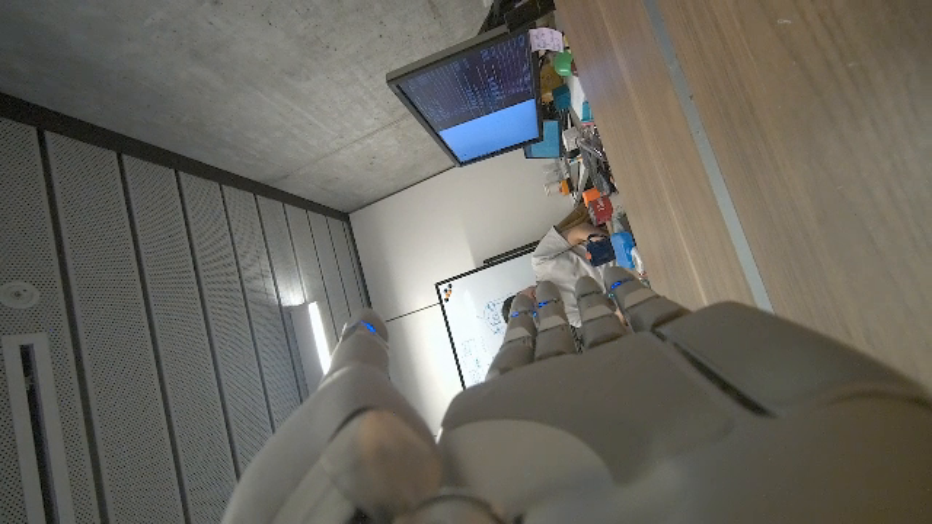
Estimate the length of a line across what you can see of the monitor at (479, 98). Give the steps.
Actual size ≈ 35.8 cm
Opposite edges: (420, 120), (537, 77)
Size in the image = sqrt((537 - 420)^2 + (120 - 77)^2) = 125 px
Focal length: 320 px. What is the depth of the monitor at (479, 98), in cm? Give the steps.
Distance = focal length * actual size / size in the image = 320 * 35.8 / 125 = 91.6 cm
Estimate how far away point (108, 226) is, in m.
1.155
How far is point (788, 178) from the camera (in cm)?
18.9
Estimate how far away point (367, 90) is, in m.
1.462
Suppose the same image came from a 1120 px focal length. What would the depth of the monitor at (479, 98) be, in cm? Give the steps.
Distance = focal length * actual size / size in the image = 1120 * 35.8 / 125 = 320.8 cm
